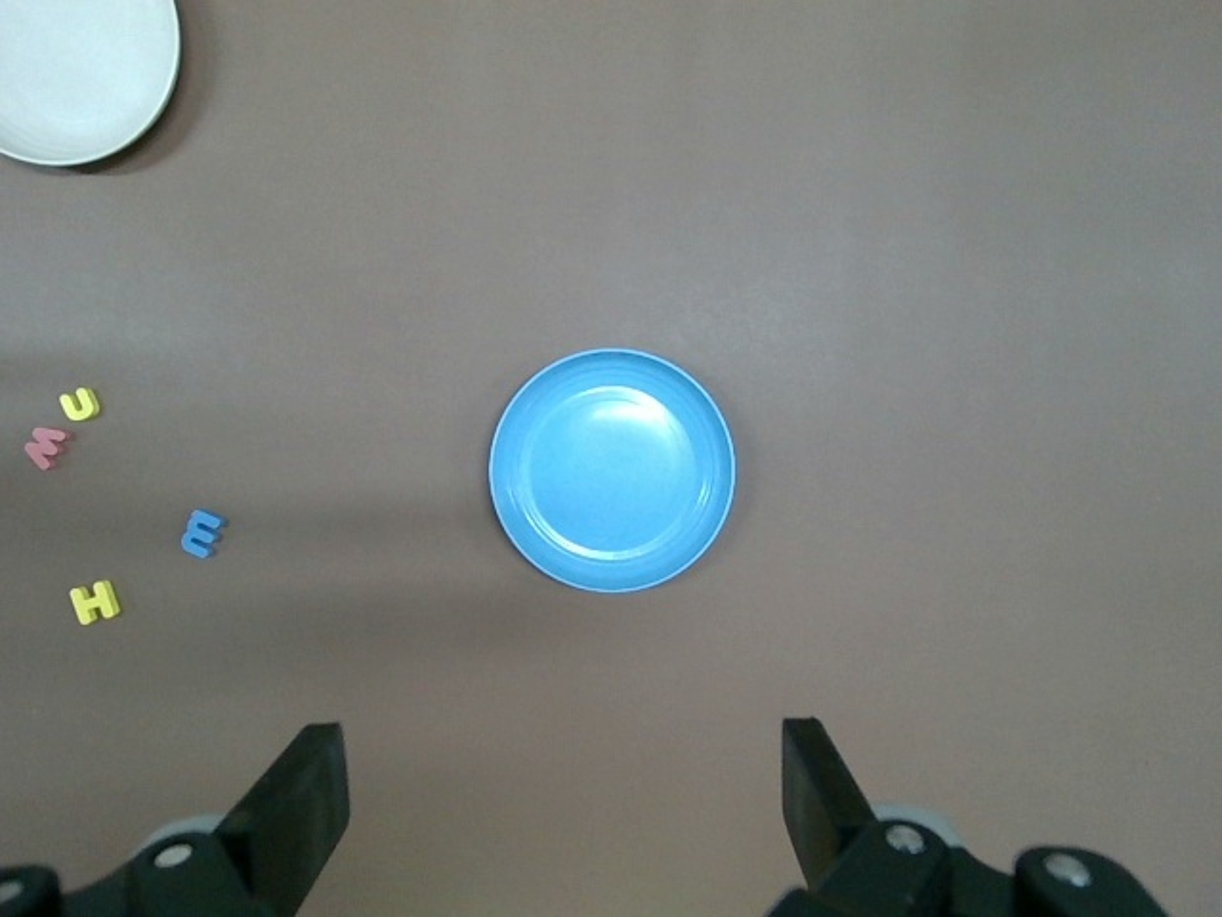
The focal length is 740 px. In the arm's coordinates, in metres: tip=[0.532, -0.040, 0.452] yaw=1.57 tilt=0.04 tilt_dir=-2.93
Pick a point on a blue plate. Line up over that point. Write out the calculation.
Blue plate: pixel (611, 470)
Where the gripper would land: (601, 490)
Gap right in the picture: about 0.009 m
Gap up in the picture: about 0.017 m
Picture right, in the arm's axes = (cos(yaw), sin(yaw)) = (cos(1.57), sin(1.57)) = (0.001, 1.000)
Picture up, in the arm's axes = (-sin(yaw), cos(yaw)) = (-1.000, 0.001)
Move = gap right * picture right + gap up * picture up = 0.009 * (0.001, 1.000) + 0.017 * (-1.000, 0.001) = (-0.017, 0.009) m
Target = tip + move = (0.532, -0.040) + (-0.017, 0.009) = (0.515, -0.031) m
Distance to move = sqrt((-0.017)^2 + 0.009^2) = 0.019 m
Already lined up (within 0.02 m)? 0.019 < 0.02, so yes
